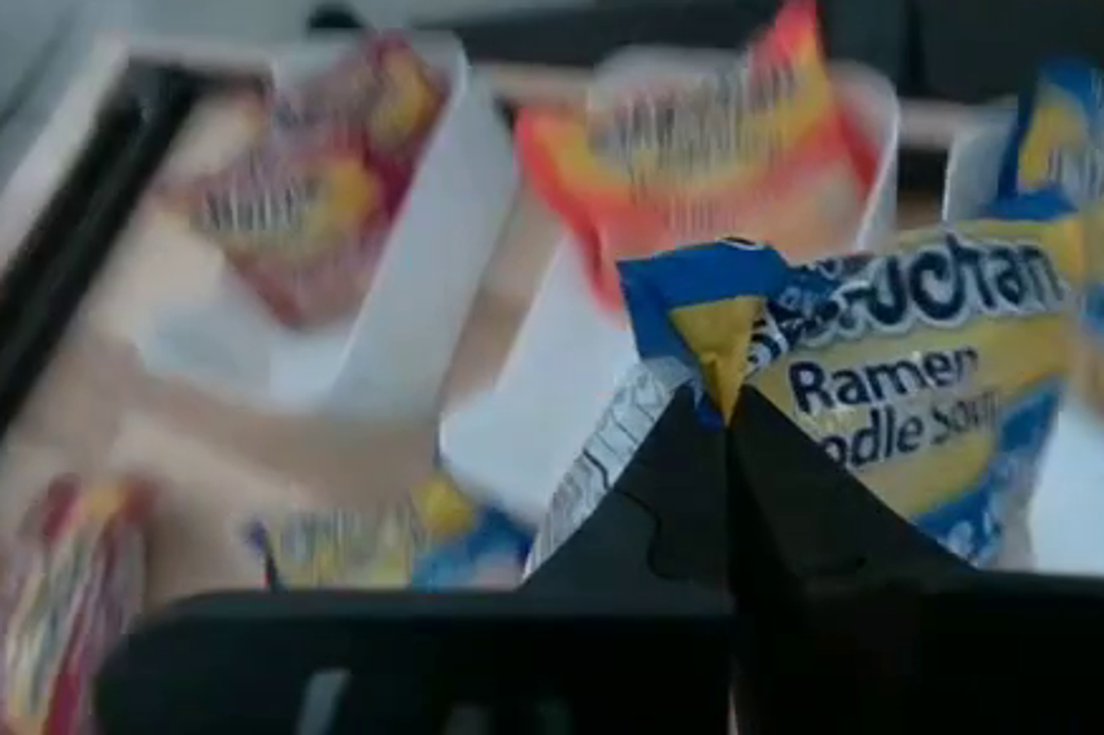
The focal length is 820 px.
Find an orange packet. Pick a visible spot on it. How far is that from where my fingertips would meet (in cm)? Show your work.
Where the fingertips would meet: at (704, 426), depth ~ 10.9 cm
Orange packet: at (718, 155), depth ~ 32.5 cm
Ahead = object depth - fingertip depth = 32.5 - 10.9 = 21.6 cm
Right of the fingertips ~ 2.7 cm
Down from the fingertips ~ -7.0 cm
Distance = sqrt(ahead**2 + right**2 + down**2) = sqrt(21.6**2 + 2.7**2 + (-7.0)**2) = 22.9 cm
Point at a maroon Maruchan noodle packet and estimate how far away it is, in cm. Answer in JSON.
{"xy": [72, 594], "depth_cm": 40.9}
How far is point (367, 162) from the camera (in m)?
0.391
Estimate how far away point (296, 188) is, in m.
0.387
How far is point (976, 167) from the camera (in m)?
0.298
